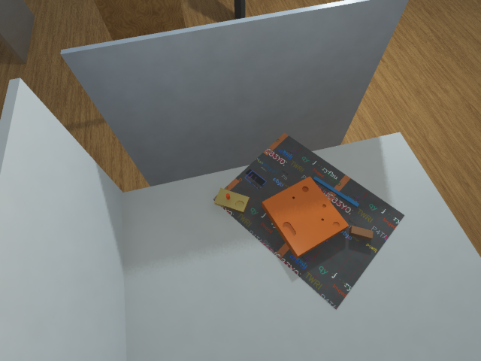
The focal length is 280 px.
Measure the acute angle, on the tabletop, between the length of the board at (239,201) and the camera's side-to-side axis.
21 deg

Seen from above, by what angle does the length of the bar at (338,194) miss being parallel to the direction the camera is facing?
47 deg

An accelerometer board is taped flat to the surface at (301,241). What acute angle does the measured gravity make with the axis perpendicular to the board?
0 deg

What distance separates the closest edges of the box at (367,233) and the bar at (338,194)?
8 centimetres

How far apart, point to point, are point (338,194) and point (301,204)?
14 centimetres

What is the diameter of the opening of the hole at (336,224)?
2 centimetres

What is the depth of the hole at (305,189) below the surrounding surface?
1 centimetre

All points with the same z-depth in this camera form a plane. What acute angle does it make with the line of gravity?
61 deg

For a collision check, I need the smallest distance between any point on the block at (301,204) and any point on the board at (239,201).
5 centimetres

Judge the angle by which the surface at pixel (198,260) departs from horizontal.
0 deg

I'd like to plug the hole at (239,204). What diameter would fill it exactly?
3 centimetres

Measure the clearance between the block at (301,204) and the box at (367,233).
1 centimetre

